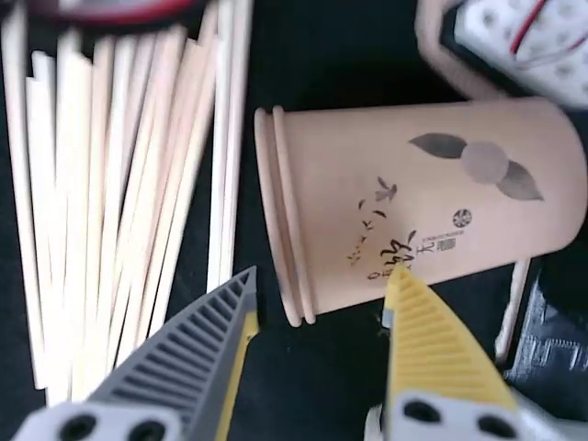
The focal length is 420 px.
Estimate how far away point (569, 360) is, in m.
0.176
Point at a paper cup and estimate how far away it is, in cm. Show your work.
Pixel: (452, 190)
Edge pixels: (413, 106), (438, 282)
Apparent size = √((438 - 413)² + (282 - 106)²) = 178 px
True size ≈ 5.8 cm
Depth = focal length × true size / apparent size = 420 × 5.8 / 178 = 13.7 cm
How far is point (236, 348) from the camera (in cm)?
10.4
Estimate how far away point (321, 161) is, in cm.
12.4
